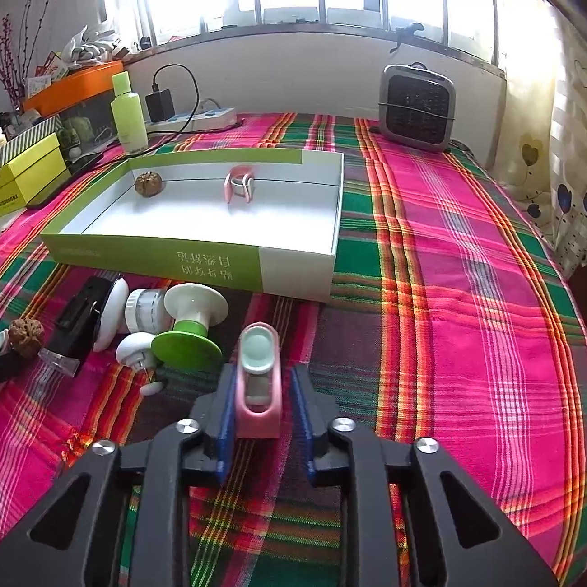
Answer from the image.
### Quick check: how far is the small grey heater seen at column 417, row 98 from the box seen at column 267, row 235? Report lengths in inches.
13.3

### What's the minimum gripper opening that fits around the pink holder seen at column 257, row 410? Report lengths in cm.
1.8

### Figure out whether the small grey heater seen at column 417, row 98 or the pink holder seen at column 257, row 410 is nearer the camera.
pink holder

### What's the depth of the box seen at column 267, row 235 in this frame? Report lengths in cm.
20.0

